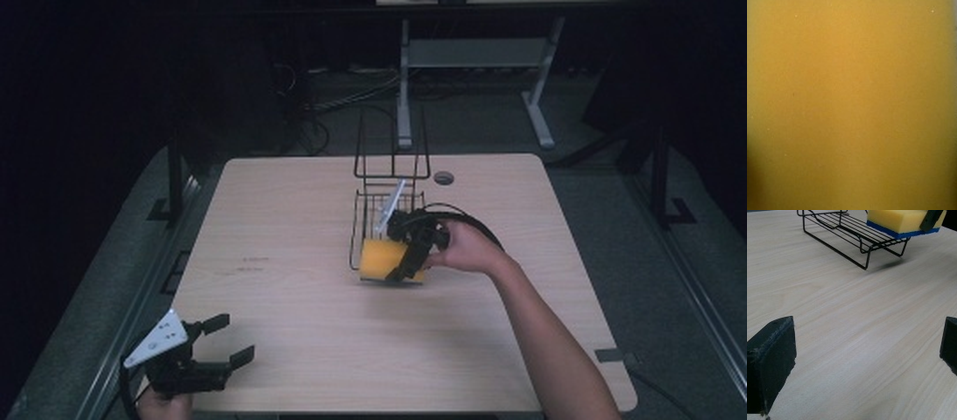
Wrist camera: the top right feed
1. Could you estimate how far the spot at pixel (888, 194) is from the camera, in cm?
7.4cm
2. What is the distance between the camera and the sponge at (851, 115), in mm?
74mm
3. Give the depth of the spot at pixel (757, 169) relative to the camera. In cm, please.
6.9cm
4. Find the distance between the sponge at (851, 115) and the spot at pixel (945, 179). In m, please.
0.034m
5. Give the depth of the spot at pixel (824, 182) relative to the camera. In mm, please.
72mm
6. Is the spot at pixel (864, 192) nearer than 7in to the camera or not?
yes
